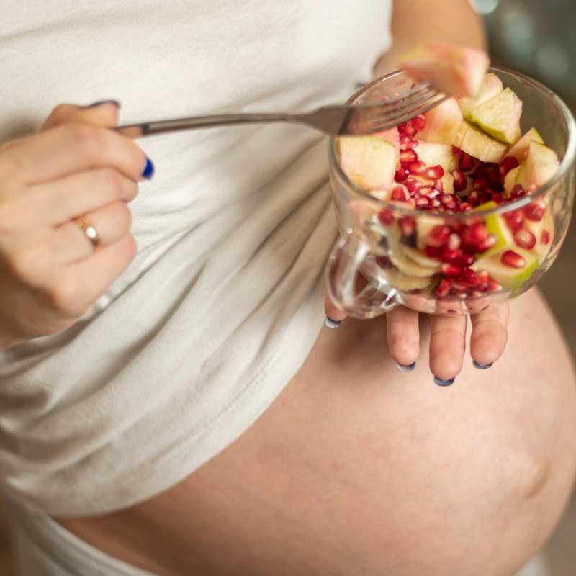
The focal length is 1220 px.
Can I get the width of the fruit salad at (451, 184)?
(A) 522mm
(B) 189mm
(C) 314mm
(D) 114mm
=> (D)
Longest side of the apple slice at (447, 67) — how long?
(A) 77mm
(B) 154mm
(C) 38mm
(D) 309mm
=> (C)
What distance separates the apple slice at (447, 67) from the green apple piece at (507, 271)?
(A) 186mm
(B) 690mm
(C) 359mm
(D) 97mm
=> (D)
